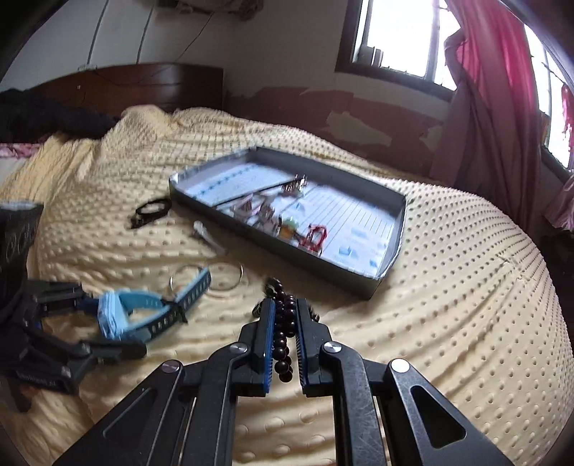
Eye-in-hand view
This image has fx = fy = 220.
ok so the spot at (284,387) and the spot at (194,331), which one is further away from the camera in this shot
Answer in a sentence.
Ranking the spot at (284,387) and the spot at (194,331) by depth, the farther comes out as the spot at (194,331).
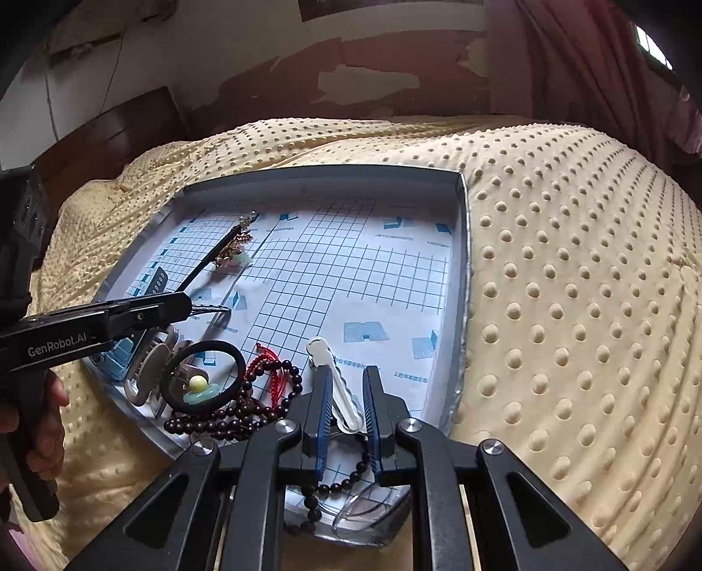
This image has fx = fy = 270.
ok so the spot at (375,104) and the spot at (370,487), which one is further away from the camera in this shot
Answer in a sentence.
Ranking the spot at (375,104) and the spot at (370,487) by depth, the farther comes out as the spot at (375,104).
